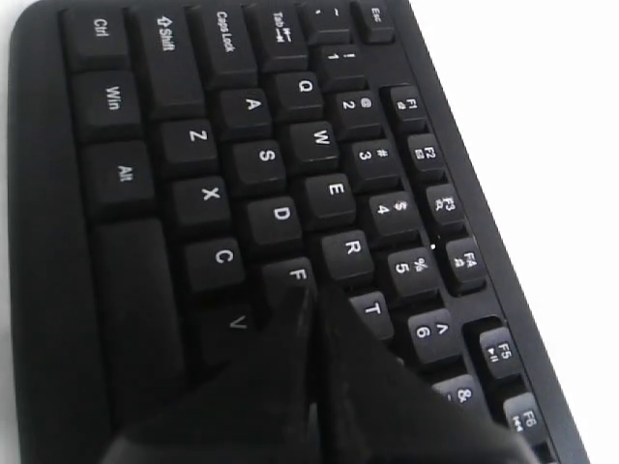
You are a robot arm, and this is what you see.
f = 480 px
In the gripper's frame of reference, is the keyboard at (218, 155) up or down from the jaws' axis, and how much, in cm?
3.9 up
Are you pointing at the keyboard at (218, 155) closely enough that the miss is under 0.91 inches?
no
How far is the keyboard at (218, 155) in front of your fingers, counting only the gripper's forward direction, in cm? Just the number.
4.2
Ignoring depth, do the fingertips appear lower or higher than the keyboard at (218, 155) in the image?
lower
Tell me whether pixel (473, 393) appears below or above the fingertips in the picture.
below
